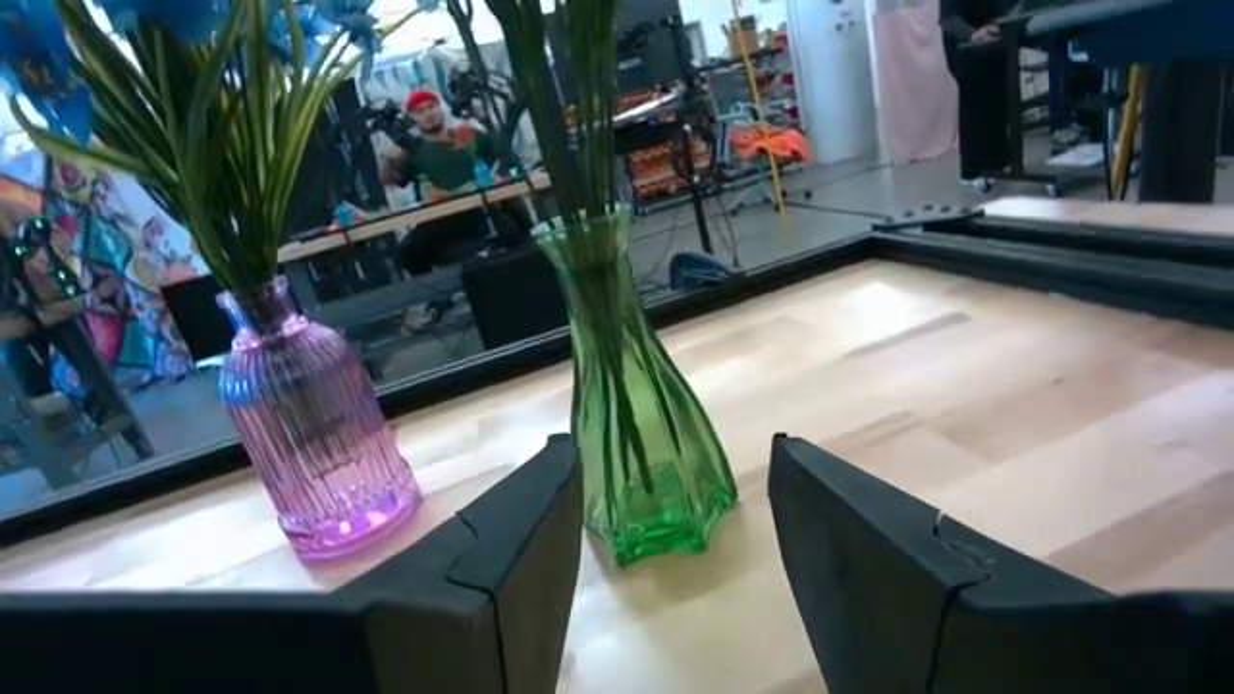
Farther one, the green vase @ (x=658, y=475) or the pink vase @ (x=297, y=396)? Answer in a sentence.
=> Depth comparison of the green vase @ (x=658, y=475) and the pink vase @ (x=297, y=396): the farther is the pink vase.
How much does the pink vase @ (x=297, y=396) measure along its longest side? (in inches) Answer in a sentence.
=> The longest visible dimension of the pink vase @ (x=297, y=396) is 5 inches.
